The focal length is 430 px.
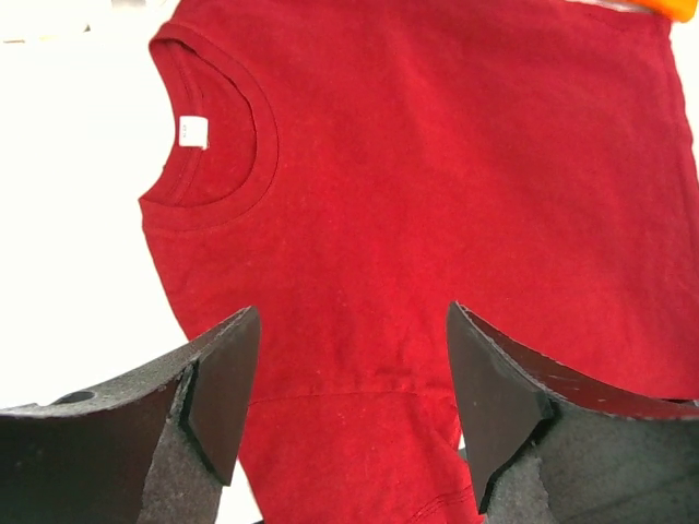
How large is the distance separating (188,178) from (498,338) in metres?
0.305

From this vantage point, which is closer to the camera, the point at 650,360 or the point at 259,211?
the point at 259,211

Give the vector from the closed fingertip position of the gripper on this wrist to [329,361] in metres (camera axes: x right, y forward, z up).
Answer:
(-0.020, 0.201, -0.062)

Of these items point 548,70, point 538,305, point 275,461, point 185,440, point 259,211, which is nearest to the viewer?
point 185,440

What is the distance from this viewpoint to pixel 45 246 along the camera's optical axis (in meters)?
0.306

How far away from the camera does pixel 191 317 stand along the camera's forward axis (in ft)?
1.070

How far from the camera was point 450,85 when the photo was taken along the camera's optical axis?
1.465ft

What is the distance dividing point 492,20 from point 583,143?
17.7cm

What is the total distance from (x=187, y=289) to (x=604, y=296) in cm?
41.9

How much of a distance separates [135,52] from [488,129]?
34.2cm

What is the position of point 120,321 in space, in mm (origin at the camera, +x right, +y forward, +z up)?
(-172, 312, -43)

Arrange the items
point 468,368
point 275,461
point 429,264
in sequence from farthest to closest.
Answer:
point 429,264
point 275,461
point 468,368

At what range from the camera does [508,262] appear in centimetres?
42.6

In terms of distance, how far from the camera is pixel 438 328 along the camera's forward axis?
0.387 meters

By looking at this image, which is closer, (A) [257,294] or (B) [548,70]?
(A) [257,294]

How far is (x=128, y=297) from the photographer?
0.316 metres

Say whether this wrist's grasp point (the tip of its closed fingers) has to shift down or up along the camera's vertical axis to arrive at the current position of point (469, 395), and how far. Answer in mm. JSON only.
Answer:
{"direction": "down", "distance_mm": 18}

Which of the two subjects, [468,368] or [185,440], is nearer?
[185,440]

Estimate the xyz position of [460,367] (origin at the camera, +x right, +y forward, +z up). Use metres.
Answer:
(0.032, 0.129, -0.031)

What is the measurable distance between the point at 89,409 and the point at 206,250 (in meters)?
0.288

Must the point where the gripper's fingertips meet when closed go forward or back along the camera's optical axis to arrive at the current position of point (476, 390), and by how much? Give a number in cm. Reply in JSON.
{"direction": "back", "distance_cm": 3.8}

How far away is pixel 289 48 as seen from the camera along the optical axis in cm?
39.6

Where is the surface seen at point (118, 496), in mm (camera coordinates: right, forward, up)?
(-36, 65, -36)

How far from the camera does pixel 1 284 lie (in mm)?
293

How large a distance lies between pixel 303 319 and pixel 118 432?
29.0 centimetres

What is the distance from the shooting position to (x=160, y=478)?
0.075 metres

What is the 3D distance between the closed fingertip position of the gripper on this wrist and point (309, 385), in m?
0.211
